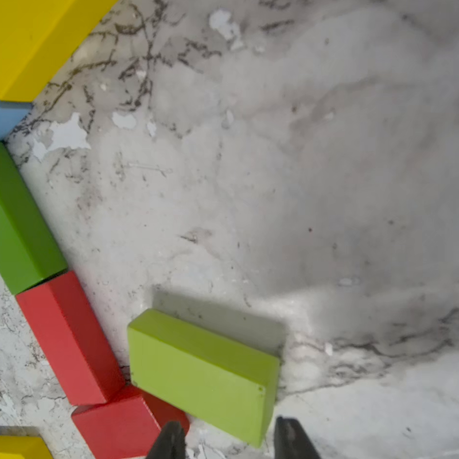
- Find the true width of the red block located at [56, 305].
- ~0.031 m
